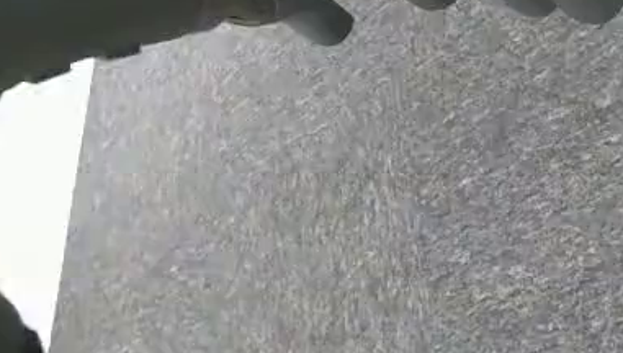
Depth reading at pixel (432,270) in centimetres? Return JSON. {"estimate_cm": 78.7}
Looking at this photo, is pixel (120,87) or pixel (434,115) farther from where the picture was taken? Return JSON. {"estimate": "pixel (120,87)"}
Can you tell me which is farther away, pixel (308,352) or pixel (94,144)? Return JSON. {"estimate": "pixel (94,144)"}
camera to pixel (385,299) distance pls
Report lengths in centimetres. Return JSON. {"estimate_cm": 84.5}
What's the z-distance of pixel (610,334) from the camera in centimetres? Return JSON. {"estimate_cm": 57.2}
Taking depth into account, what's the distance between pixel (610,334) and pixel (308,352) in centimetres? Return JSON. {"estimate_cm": 46.8}
